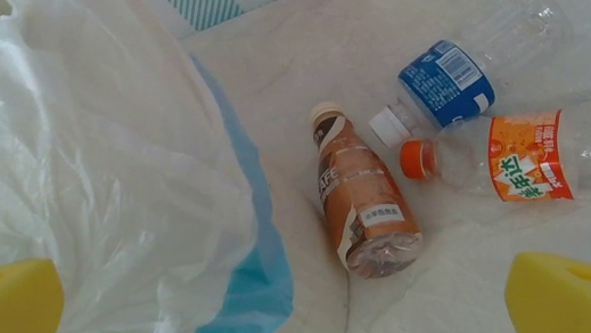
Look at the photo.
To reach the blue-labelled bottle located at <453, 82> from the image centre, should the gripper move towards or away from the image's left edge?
Away from.
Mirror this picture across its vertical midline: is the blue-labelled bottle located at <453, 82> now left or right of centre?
Left.
